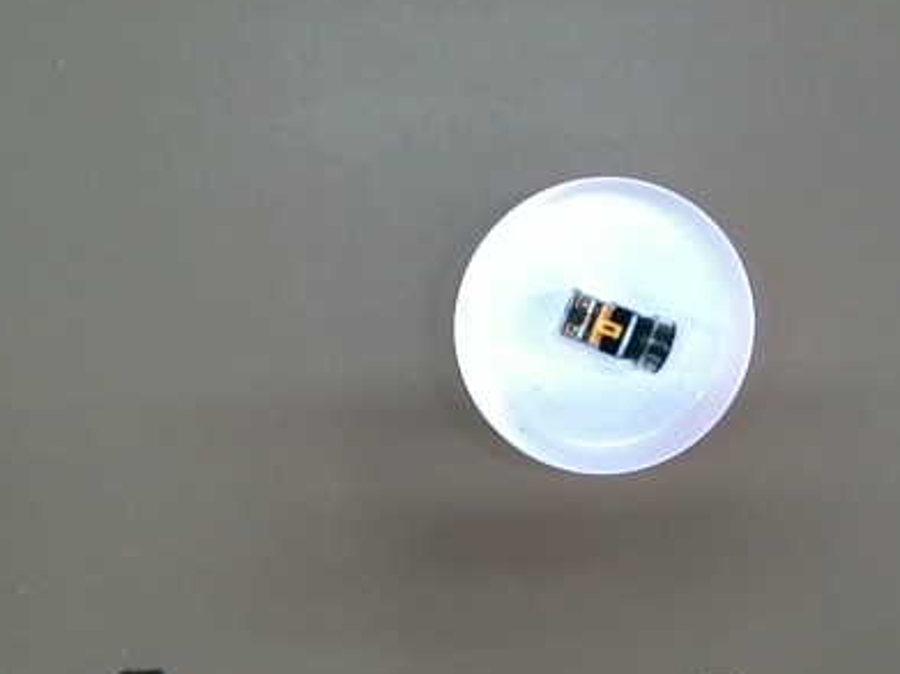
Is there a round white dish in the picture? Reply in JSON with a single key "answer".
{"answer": "yes"}

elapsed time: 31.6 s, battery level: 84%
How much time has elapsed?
31.6 s

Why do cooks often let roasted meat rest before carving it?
Resting helps the meat hold on to its juices when it is cut.

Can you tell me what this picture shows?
A small black, orange and silver object that looks like a toy car sits in a round white dish on a plain brownish-grey surface.

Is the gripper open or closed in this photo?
Can't tell from this view

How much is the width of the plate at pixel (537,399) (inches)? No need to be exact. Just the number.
7

